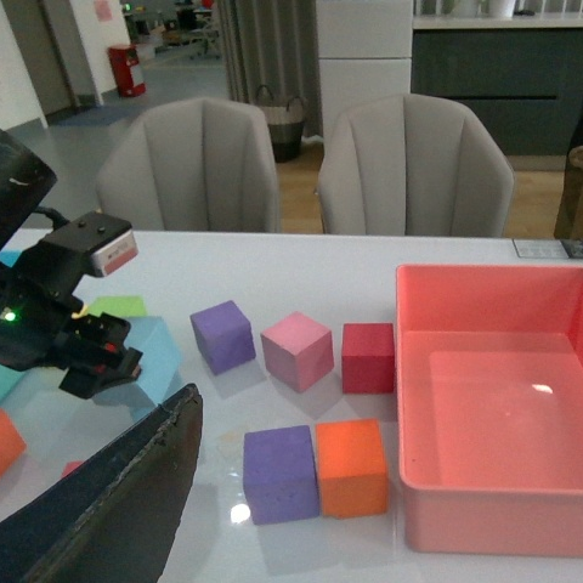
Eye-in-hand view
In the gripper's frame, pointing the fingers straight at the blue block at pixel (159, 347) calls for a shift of 0.212 metres to the left and 0.216 metres down.
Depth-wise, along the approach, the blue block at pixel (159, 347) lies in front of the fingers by 0.316 metres.
